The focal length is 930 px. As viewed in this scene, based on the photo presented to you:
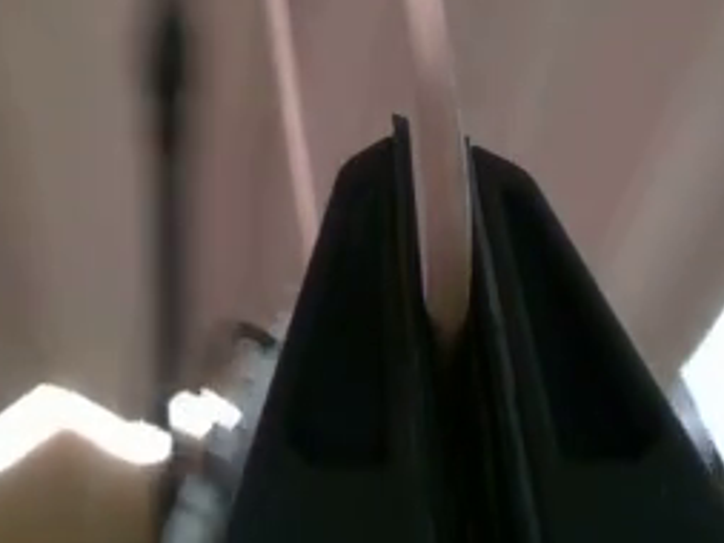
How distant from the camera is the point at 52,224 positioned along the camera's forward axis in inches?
38.37

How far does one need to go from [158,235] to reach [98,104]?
18.8cm

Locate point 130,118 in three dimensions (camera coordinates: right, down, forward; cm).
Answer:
(-22.4, -14.9, 89.4)

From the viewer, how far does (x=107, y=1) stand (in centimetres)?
78.8

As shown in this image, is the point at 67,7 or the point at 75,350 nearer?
the point at 67,7

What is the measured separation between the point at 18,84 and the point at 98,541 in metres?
0.510

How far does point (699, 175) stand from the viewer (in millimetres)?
1012

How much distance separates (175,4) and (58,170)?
22.8 cm

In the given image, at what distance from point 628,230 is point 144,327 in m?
0.581

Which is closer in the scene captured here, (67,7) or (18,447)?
(67,7)

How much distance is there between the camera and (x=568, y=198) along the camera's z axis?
1032 millimetres

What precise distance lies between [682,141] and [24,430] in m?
0.809

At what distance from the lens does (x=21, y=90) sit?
32.82 inches

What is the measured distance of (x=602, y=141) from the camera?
967 mm

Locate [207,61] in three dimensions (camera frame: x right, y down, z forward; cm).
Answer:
(-14.3, -19.6, 85.5)

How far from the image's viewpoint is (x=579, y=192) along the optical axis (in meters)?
1.024

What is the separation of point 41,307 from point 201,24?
418 mm

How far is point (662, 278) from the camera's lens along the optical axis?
3.718ft

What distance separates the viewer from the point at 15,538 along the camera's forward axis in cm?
102.2

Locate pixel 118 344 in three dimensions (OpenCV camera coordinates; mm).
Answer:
(-295, 88, 1140)
